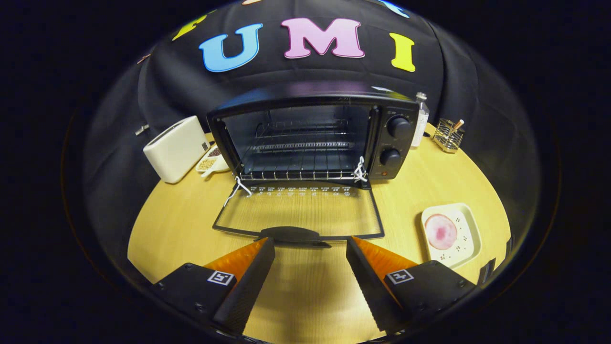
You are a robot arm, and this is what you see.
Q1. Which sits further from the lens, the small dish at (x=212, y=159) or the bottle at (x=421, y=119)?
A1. Probably the small dish.

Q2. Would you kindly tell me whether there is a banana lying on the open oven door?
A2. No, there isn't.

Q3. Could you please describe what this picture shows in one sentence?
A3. A wide-angle view from a gripper shows an open toaster oven on a light wooden table, with a few items around it and colourful letters on a dark cloth behind.

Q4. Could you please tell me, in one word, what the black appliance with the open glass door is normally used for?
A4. Cooking

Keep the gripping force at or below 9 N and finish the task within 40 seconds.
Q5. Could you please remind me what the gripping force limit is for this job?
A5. The gripping force limit is 9 N.

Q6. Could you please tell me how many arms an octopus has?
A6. An octopus has eight arms.

